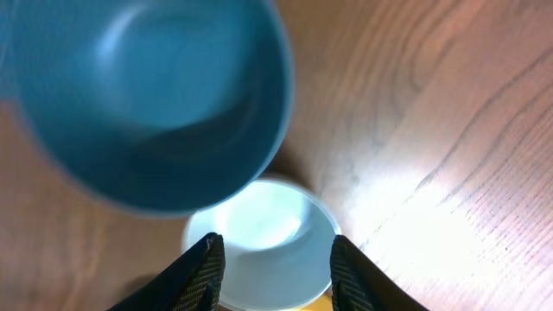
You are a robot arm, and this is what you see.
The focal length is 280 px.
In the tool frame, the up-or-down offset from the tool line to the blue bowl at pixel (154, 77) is 3.5 cm up.
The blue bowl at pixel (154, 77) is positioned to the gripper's left.
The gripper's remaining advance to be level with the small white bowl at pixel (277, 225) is 13.4 cm.
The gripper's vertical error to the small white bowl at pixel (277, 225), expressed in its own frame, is 9.4 cm down.
